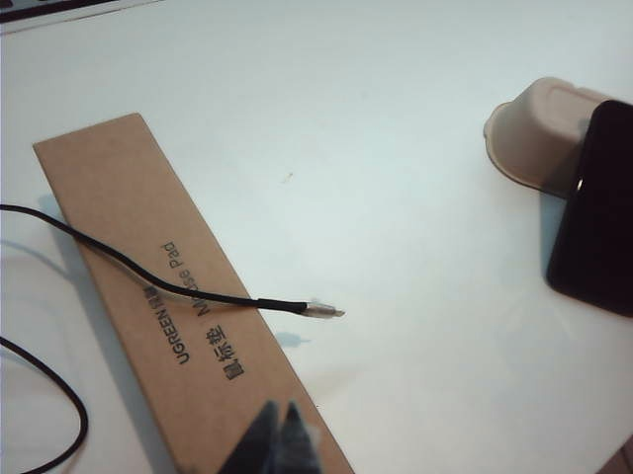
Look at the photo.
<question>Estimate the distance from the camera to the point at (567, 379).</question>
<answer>315 mm</answer>
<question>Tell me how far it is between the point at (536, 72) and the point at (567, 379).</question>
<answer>349 mm</answer>
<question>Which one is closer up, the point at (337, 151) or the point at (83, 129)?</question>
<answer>the point at (83, 129)</answer>
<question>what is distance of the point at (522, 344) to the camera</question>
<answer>324 mm</answer>
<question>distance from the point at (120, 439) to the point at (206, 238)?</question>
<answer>125 mm</answer>
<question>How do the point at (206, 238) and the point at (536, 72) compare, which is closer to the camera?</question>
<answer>the point at (206, 238)</answer>
